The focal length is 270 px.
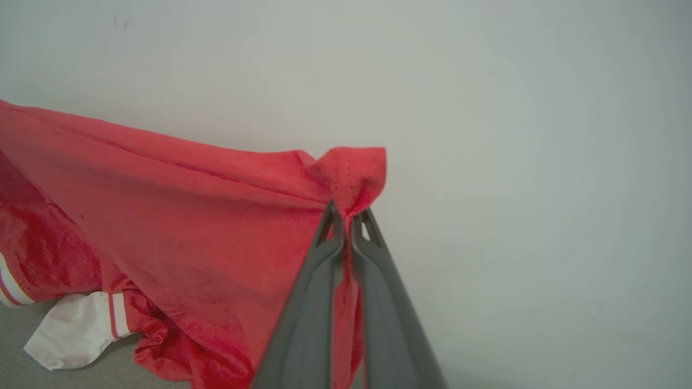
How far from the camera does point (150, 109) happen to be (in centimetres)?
26.0

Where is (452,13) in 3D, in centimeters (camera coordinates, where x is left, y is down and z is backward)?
(-7.1, -11.7, -17.2)

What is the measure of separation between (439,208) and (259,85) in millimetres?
191

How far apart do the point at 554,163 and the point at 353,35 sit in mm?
180

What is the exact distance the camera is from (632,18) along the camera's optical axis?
15.1cm

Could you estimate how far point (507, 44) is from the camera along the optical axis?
173 millimetres

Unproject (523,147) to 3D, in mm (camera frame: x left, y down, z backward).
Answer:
(-136, -34, -201)

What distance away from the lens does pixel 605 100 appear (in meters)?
0.174

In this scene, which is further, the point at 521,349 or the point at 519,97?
the point at 521,349

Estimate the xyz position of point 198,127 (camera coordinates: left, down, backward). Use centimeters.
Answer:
(14.3, -6.2, -25.6)

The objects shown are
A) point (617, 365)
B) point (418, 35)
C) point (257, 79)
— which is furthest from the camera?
point (617, 365)

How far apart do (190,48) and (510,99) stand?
0.258 m

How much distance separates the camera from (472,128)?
20.2cm

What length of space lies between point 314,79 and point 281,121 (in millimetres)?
48

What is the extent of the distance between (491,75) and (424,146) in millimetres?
67

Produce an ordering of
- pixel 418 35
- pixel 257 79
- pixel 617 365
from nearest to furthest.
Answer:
pixel 418 35, pixel 257 79, pixel 617 365

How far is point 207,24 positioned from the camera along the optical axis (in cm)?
20.9

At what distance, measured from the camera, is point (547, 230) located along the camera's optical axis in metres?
0.228

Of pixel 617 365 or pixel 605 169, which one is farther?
pixel 617 365

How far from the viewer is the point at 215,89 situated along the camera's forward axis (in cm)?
23.4

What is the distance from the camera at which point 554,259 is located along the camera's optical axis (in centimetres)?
23.9

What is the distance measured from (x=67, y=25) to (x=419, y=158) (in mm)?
354

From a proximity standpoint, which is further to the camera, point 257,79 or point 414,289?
point 414,289
